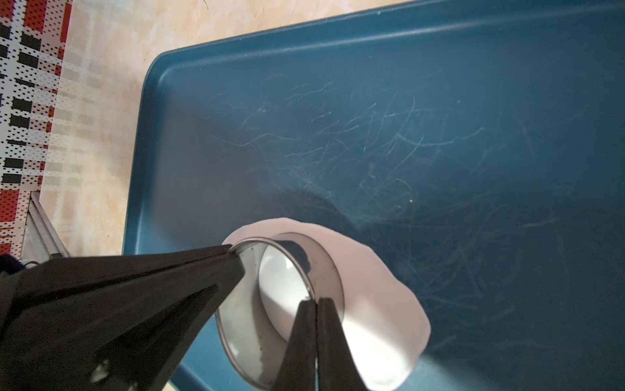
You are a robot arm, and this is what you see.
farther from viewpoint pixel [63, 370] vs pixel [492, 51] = pixel [492, 51]
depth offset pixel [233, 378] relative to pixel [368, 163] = 44 mm
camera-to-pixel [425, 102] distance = 113 mm
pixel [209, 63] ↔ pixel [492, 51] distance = 205 mm
